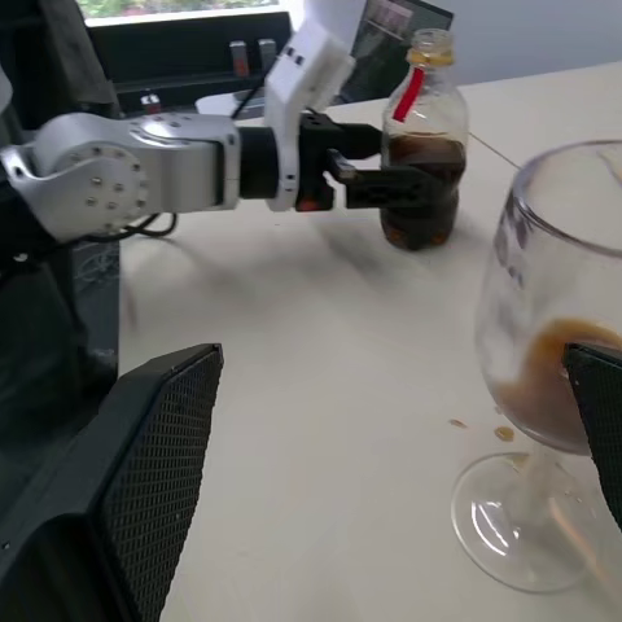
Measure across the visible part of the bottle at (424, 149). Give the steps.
Real size ~ 15.4 cm
Edges: (420, 249), (429, 28)
Size in pixels = sqrt((429 - 420)**2 + (249 - 28)**2) = 221 px
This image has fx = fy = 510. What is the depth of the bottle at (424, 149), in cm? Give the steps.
Depth = focal length * real size / size in pixels = 510 * 15.4 / 221 = 35.5 cm
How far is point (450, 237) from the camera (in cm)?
41.0
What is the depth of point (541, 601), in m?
0.206
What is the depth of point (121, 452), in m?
0.062
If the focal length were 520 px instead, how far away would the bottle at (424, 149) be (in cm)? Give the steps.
Depth = focal length * real size / size in pixels = 520 * 15.4 / 221 = 36.2 cm
